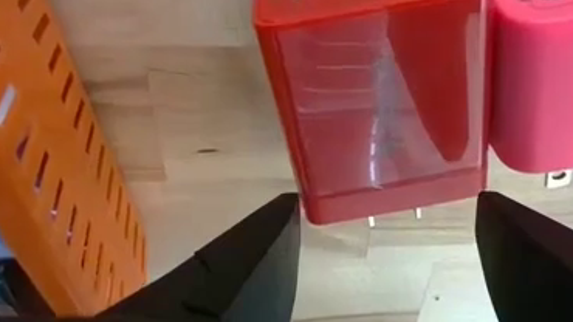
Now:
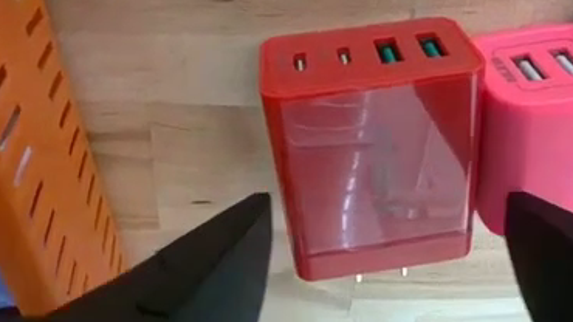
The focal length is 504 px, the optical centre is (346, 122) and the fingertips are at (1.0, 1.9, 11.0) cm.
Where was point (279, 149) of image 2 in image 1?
[279, 85]
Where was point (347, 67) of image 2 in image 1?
out of view
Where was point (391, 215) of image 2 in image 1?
[400, 153]
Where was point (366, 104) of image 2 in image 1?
[369, 32]
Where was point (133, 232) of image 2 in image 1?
[140, 184]
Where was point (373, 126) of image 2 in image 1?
[377, 55]
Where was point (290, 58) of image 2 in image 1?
out of view
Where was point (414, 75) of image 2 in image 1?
out of view
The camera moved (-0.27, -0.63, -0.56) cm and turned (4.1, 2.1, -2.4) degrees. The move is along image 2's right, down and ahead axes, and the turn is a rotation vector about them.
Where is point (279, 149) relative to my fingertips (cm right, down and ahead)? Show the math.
Same point in image 1: (279, 85)
Lens distortion: small
With the camera's turn undone = (279, 85) rotated by (-4.1, -2.1, 2.4) degrees = (261, 118)
Shift in y = 118 - 149 = -31 px
Pixels from centre = 118 - 122 = -4 px
Depth = (focal length × move down - pixels from centre × move ahead) / shift = (504 × (-0.63) - (-4) × (-0.56)) / (-31) = (-317.52 - 2.24) / (-31) = -319.76 / (-31) = 10.3 cm
Right of the camera = (x - centre x) × depth / focal length = (279 - 346) × 10.3 / 504 = -1.4 cm
Down from the camera = (y - centre y) × depth / focal length = (149 - 122) × 10.3 / 504 = 0.6 cm
From the fingertips = (right, down, depth) - fingertips = (-1.4, 0.6, 10.3) - (1.0, 1.9, 11.0) = (-2.4, -1.3, -0.7) cm
Between the fingers? maybe
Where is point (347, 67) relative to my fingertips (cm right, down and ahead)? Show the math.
Same point in image 1: out of view, so can't triangulate
Depth by eye ≈ 10.1 cm
Right of the camera = (x - centre x) × depth / focal length = (347 - 346) × 10.1 / 504 = 0.0 cm
Down from the camera = (y - centre y) × depth / focal length = (67 - 122) × 10.1 / 504 = -1.1 cm
From the fingertips = (right, down, depth) - fingertips = (0.0, -1.1, 10.1) - (1.0, 1.9, 11.0) = (-1.0, -3.0, -0.9) cm
Between the fingers? no
